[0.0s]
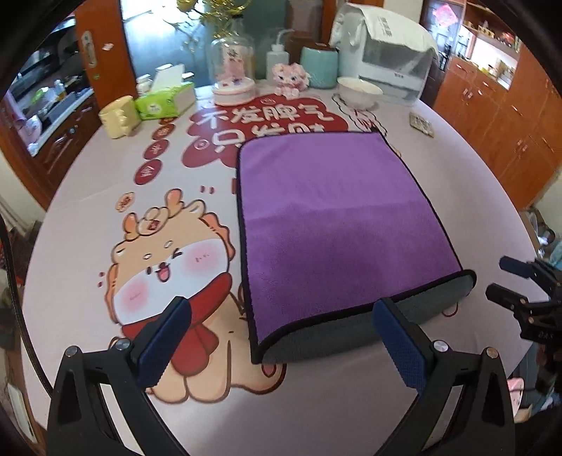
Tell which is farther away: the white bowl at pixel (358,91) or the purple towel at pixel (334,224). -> white bowl
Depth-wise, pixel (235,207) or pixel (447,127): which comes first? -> pixel (235,207)
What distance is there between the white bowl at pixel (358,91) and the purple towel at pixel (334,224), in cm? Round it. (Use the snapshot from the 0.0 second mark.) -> 36
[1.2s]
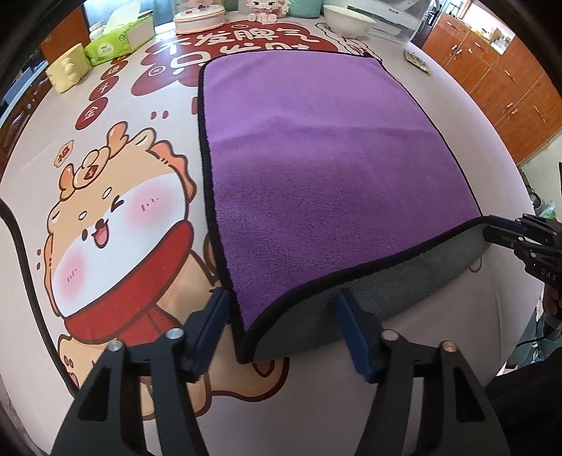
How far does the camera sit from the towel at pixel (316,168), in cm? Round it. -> 16
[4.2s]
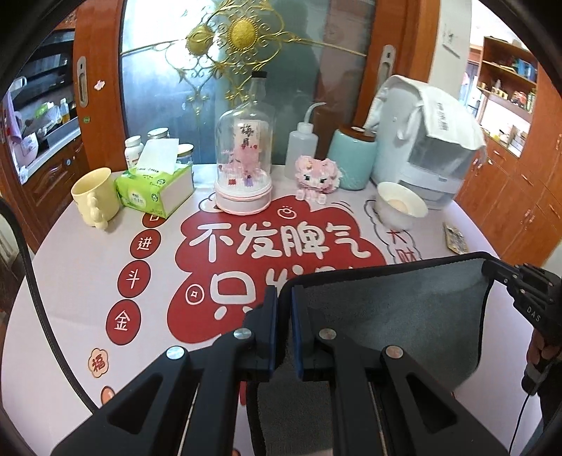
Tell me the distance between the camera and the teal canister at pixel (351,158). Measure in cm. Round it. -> 43
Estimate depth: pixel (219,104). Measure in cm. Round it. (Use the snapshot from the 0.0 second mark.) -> 43
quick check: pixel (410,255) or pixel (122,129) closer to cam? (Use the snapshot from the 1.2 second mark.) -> pixel (410,255)
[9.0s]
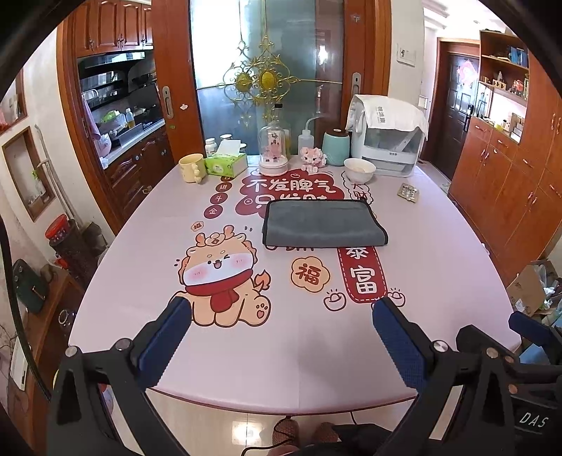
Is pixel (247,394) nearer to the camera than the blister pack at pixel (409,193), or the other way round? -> pixel (247,394)
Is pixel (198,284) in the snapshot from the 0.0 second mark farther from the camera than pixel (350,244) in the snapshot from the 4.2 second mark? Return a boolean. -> False
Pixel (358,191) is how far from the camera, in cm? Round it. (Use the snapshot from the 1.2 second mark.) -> 16
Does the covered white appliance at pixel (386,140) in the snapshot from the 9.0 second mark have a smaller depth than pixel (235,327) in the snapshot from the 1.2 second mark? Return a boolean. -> False
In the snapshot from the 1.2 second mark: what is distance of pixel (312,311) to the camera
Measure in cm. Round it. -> 11
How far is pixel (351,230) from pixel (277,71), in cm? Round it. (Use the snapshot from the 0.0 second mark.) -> 45
